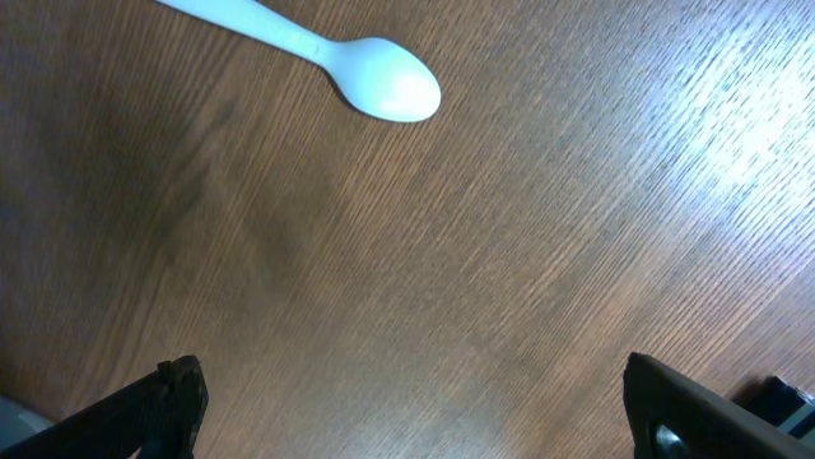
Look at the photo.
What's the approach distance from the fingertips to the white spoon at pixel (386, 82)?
Looks like 12.9 centimetres.

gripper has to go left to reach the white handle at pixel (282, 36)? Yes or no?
Yes.

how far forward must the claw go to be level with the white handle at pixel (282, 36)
14.3 centimetres forward.

